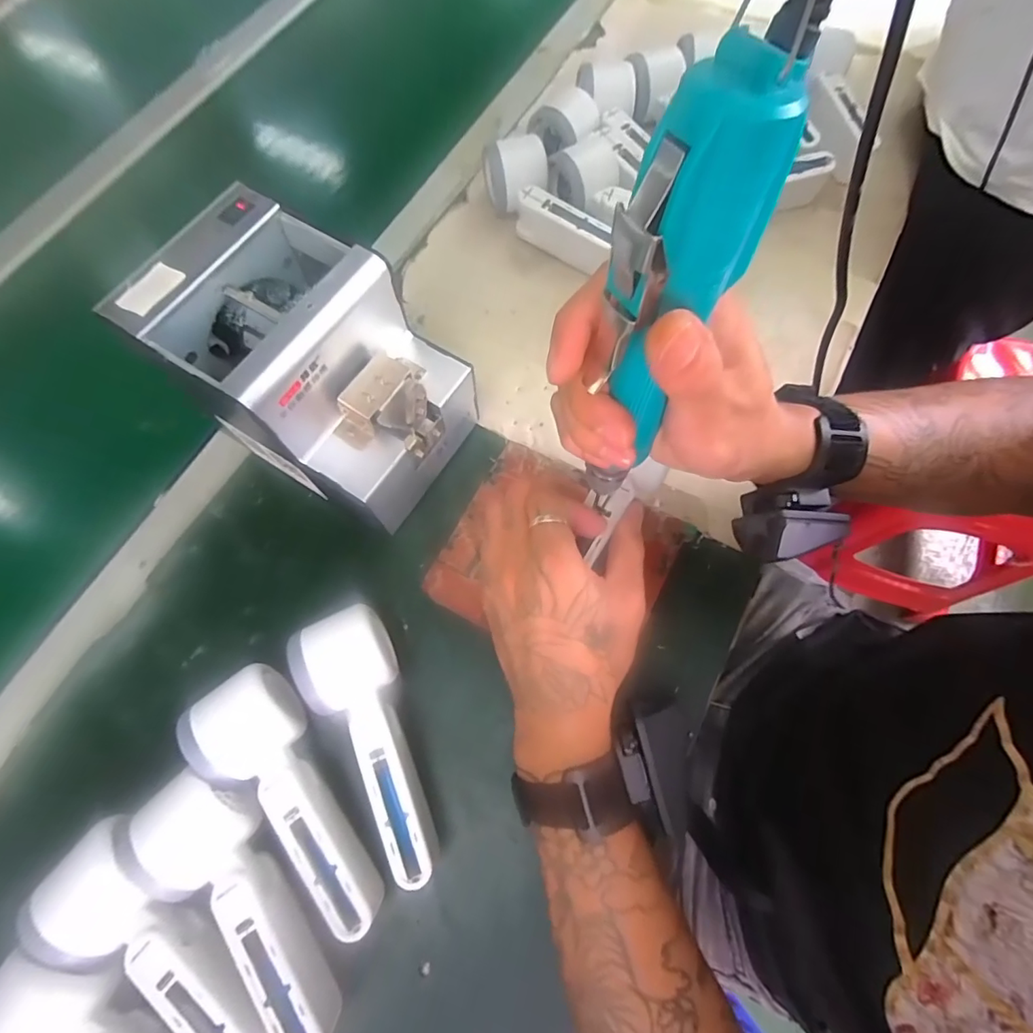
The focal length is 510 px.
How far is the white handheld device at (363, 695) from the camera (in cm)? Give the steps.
Edges: (302, 628), (428, 882)
True size: about 18.2 cm
Size in pixels = sqrt((428 - 302)^2 + (882 - 628)^2) = 284 px
Depth = focal length * true size / size in pixels = 510 * 18.2 / 284 = 32.7 cm
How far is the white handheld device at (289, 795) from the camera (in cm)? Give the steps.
Edges: (196, 701), (377, 912)
True size: about 17.0 cm
Size in pixels = sqrt((377 - 196)^2 + (912 - 701)^2) = 278 px
Depth = focal length * true size / size in pixels = 510 * 17.0 / 278 = 31.2 cm
